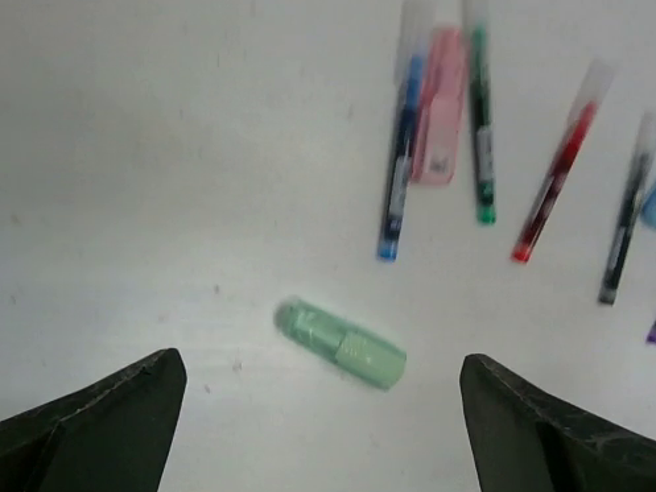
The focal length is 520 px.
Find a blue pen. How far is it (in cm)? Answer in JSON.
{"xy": [417, 21], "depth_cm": 28.2}
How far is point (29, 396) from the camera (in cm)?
24.6
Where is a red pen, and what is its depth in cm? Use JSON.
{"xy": [599, 78], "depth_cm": 34.4}
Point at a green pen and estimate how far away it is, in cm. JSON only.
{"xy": [482, 124], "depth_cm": 30.6}
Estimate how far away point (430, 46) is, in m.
0.28
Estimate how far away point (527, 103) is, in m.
0.32
